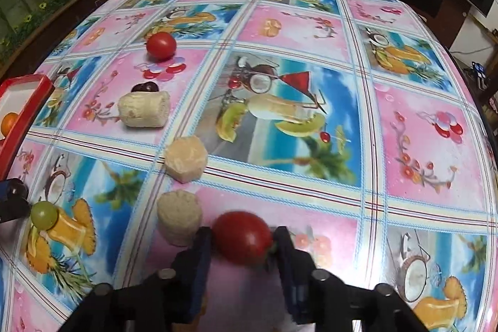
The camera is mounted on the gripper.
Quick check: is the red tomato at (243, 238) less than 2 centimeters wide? No.
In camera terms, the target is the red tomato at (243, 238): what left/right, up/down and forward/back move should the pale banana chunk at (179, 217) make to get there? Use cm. Right 3.3 centimeters / down 0.9 centimeters / back 0.4 centimeters.
